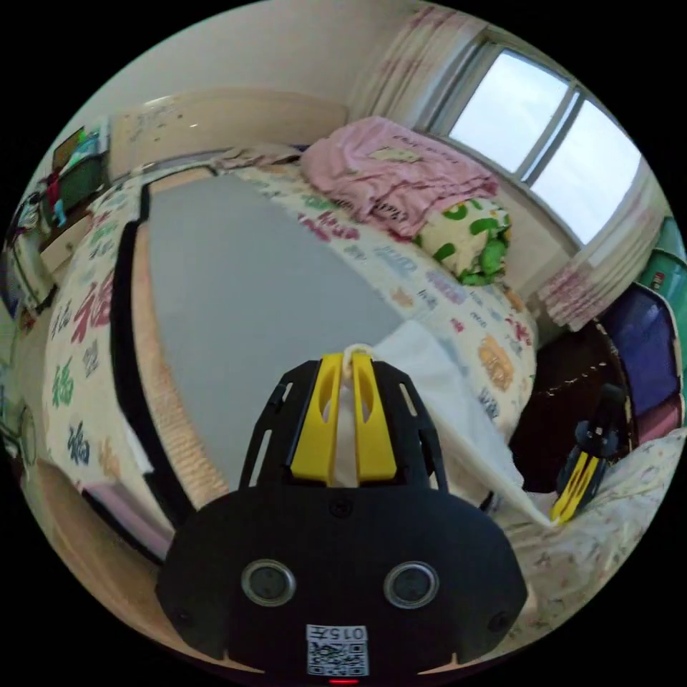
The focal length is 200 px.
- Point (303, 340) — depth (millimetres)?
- 331 mm
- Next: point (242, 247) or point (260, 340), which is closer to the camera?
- Point (260, 340)
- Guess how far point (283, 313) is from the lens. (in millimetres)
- 345 mm
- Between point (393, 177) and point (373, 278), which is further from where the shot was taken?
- Point (393, 177)
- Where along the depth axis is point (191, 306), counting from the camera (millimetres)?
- 291 mm
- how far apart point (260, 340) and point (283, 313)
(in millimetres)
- 69 mm
